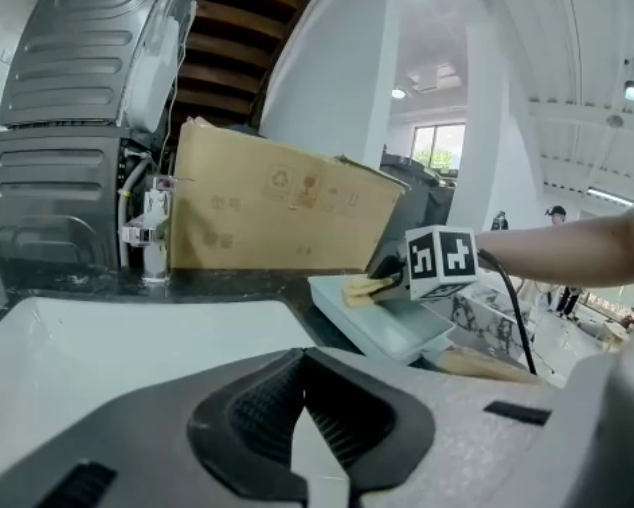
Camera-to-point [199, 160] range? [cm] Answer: 30.2 cm
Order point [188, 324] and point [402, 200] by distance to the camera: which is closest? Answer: point [188, 324]
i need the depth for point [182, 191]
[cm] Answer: 31.4 cm
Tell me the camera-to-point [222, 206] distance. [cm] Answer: 35.2 cm
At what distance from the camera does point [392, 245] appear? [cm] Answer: 33.8 cm
